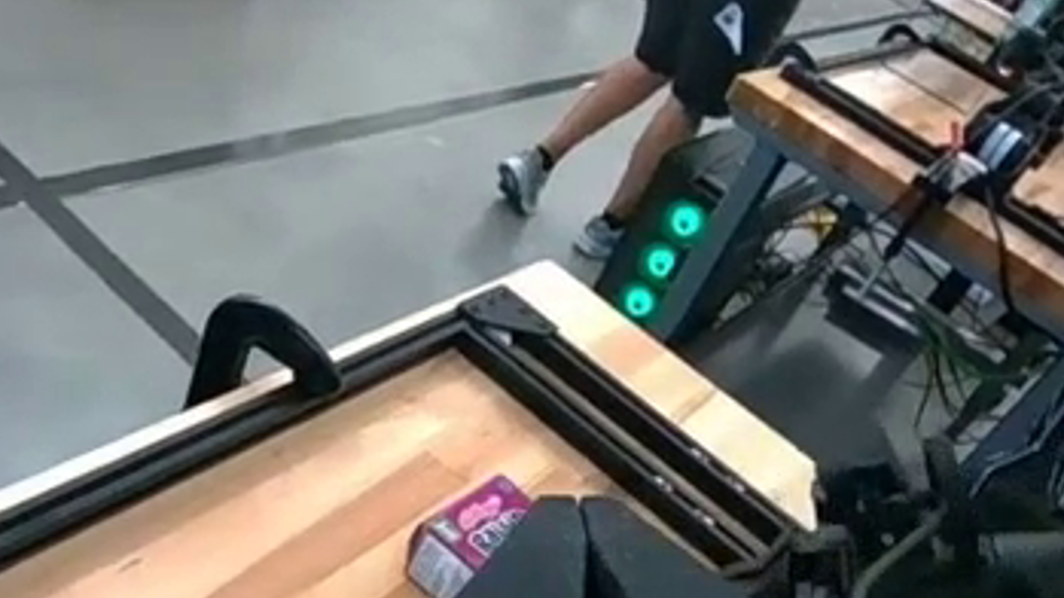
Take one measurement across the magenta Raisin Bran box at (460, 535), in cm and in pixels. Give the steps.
Real size ≈ 8.4 cm
Edges: (414, 582), (513, 483)
Size in the image = √((513 - 414)² + (582 - 483)²) = 140 px
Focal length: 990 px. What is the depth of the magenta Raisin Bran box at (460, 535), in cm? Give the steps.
Distance from the camera = focal length · real size / size in the image = 990 · 8.4 / 140 = 59.4 cm
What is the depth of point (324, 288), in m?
2.221
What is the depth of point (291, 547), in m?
0.559
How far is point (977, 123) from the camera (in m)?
1.349
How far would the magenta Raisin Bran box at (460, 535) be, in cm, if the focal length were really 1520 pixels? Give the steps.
Distance from the camera = focal length · real size / size in the image = 1520 · 8.4 / 140 = 91.2 cm
